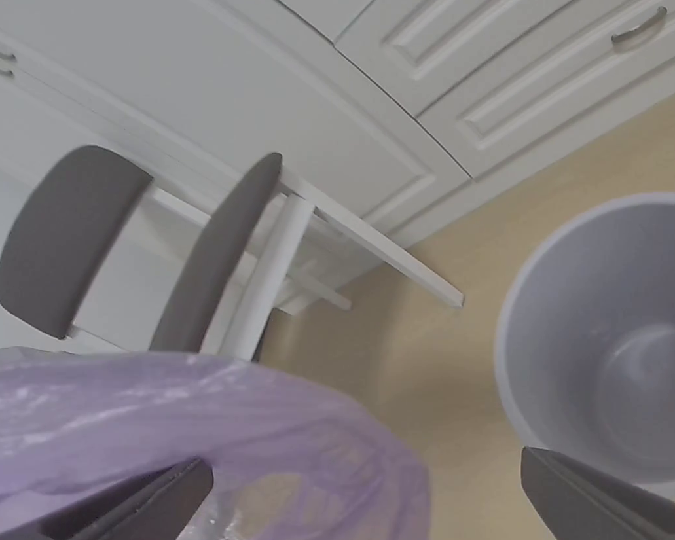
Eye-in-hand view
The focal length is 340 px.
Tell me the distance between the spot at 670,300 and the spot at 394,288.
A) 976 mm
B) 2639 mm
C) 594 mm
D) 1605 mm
C) 594 mm
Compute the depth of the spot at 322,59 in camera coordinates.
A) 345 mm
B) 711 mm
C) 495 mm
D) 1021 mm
C) 495 mm
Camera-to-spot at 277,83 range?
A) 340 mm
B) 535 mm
B) 535 mm
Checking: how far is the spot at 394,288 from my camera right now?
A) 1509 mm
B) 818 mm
B) 818 mm
